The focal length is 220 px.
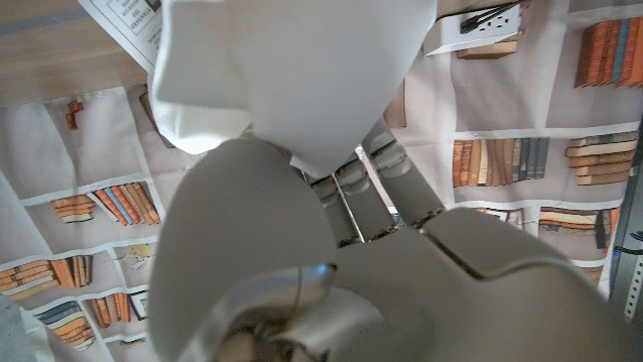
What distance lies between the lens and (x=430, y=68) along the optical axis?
1.606ft

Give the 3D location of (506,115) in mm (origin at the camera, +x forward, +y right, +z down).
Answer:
(522, 418, -136)

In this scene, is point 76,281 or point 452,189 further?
point 76,281

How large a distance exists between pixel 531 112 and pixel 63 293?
4.327 feet

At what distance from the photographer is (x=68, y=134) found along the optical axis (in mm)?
514

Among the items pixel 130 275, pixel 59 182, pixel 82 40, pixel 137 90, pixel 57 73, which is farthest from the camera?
pixel 130 275

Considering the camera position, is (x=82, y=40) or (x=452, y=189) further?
(x=452, y=189)

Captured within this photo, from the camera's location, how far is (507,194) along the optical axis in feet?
1.80

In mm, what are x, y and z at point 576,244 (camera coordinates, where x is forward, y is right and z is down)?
(553, 616, 142)

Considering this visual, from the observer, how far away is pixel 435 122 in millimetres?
512

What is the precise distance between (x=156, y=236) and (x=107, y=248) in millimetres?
164

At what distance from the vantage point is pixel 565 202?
0.54 meters

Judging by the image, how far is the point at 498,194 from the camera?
0.55 m

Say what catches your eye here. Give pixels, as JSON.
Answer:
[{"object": "cloth", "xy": [291, 70]}]

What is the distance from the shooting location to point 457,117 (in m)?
0.51

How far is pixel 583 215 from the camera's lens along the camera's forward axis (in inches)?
21.07

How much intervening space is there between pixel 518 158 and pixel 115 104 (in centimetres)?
93.4

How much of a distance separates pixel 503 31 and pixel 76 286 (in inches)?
47.31
